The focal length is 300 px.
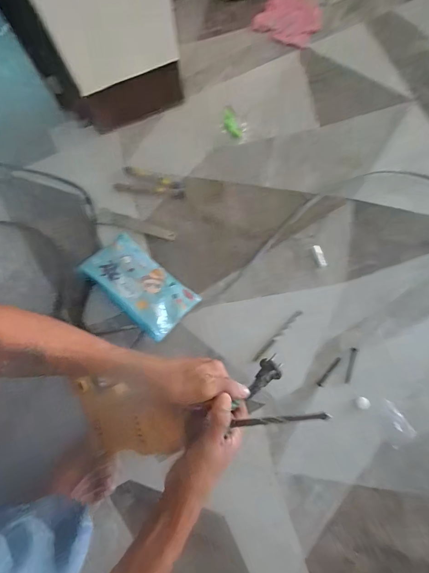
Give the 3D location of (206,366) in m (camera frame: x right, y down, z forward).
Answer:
(-0.009, 0.098, 0.364)

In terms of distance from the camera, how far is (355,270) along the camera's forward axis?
1.758 feet

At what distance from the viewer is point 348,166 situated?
0.583m

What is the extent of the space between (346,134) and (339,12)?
1.001 ft

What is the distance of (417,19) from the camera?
2.160 ft

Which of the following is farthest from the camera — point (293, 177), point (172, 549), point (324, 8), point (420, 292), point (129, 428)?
point (324, 8)

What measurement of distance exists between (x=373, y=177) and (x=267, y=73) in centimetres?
30.5

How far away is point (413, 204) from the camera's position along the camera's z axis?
0.560 metres

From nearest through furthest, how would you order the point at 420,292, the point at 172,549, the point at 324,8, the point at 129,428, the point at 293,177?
the point at 172,549 < the point at 129,428 < the point at 420,292 < the point at 293,177 < the point at 324,8

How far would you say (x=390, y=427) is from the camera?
46.5 centimetres

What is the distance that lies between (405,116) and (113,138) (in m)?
0.580

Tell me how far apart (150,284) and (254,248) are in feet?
0.638

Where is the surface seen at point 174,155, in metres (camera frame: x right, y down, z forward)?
(-0.079, -0.255, 0.597)

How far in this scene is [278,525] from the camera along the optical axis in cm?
44.8

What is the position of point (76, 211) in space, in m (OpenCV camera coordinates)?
(-0.257, -0.139, 0.568)

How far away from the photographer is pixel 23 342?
0.983 ft

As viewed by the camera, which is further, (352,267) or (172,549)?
(352,267)

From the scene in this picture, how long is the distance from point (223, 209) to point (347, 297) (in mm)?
274

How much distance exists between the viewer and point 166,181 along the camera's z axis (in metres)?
0.574

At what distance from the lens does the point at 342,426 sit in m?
0.472

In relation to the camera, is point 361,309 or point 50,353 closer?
point 50,353

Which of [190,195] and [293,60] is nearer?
[190,195]

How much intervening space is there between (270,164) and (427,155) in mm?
299
